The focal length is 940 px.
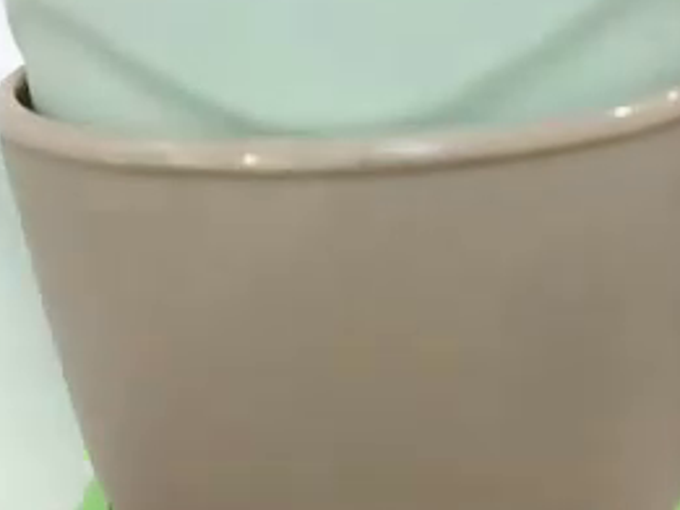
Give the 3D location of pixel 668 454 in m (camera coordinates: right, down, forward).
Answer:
(0.031, 0.019, 0.085)

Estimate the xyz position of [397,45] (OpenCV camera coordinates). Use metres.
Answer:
(0.004, -0.014, 0.061)

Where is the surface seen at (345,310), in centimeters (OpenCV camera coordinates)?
(0.0, 0.4, 6.6)

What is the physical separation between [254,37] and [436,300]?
22 millimetres

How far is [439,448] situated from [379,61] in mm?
30

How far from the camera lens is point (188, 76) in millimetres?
63

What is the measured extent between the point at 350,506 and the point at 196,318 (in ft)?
0.065

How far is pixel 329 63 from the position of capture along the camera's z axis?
0.061 meters

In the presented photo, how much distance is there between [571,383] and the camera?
72 mm

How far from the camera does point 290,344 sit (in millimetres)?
67

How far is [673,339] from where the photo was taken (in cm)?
7.7

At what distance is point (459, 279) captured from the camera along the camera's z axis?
0.214 ft

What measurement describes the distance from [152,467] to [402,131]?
0.124 ft

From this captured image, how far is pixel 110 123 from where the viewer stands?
67 millimetres

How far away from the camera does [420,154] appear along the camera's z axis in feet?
0.201

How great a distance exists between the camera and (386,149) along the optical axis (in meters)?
0.061

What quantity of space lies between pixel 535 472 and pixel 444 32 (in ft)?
0.120
